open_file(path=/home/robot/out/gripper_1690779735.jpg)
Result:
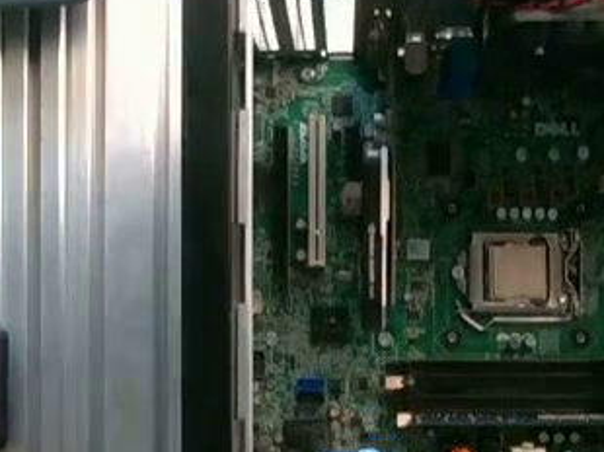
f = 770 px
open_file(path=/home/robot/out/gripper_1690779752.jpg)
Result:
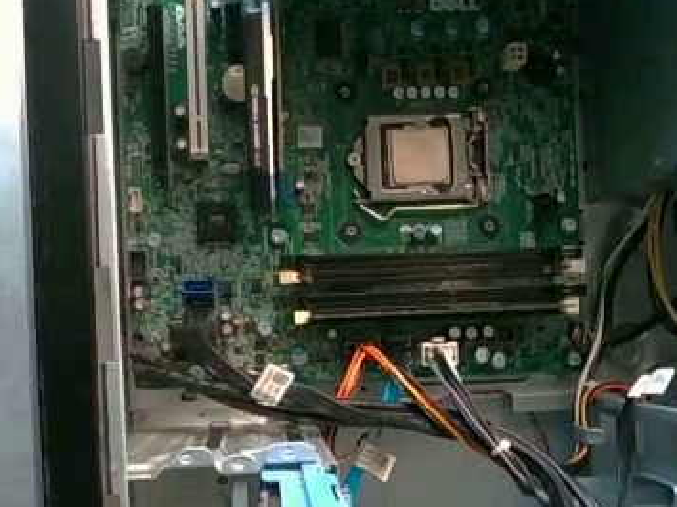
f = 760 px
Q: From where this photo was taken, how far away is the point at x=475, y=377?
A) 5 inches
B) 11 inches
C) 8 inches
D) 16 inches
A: D)
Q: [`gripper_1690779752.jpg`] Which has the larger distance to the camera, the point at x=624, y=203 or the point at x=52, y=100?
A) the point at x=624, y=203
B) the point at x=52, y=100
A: A)
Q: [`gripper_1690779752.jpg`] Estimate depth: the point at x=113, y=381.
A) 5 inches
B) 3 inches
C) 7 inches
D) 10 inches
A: D)
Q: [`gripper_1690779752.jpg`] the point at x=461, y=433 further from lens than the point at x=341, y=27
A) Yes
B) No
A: B)
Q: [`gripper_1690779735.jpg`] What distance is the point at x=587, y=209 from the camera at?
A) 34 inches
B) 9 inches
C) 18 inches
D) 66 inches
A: C)
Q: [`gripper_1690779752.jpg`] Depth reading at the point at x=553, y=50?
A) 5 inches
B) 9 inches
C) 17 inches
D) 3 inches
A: C)
